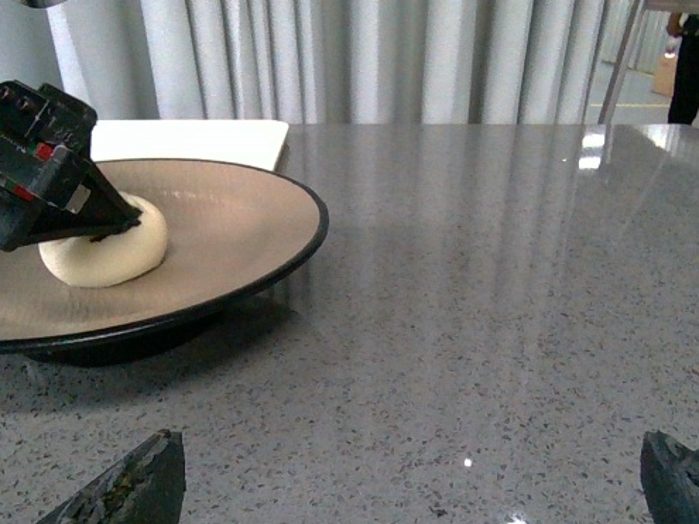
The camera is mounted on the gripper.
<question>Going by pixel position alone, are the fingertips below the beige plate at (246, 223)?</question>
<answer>Yes</answer>
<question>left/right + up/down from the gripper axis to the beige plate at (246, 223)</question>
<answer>Left 7.2 cm, down 4.5 cm</answer>
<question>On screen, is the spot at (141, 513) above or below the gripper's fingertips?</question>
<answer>Below</answer>
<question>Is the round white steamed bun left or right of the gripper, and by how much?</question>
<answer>Left 14.9 cm</answer>
